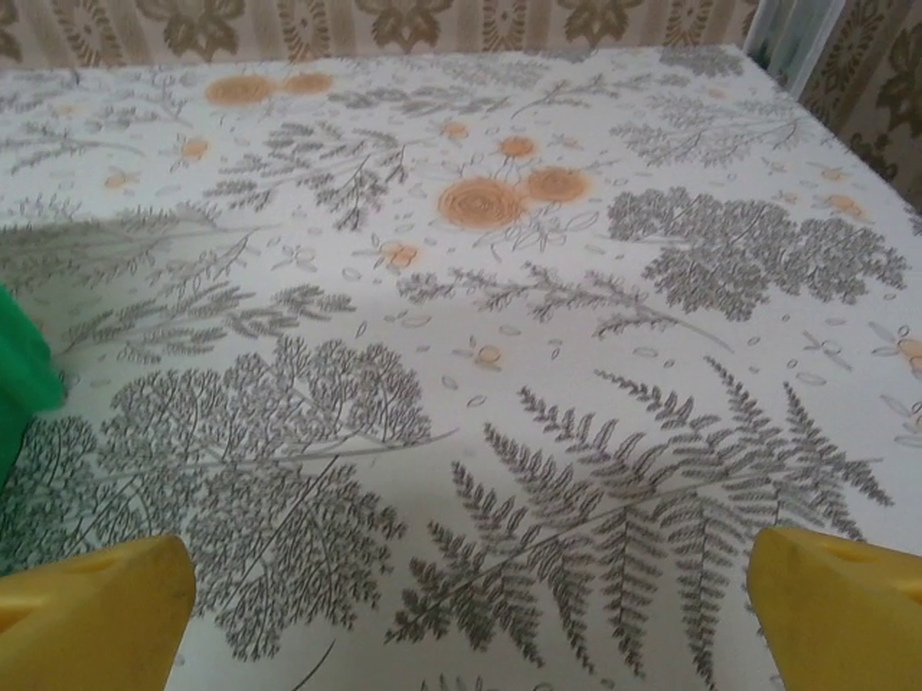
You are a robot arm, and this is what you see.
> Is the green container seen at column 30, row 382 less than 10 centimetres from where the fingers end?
nope
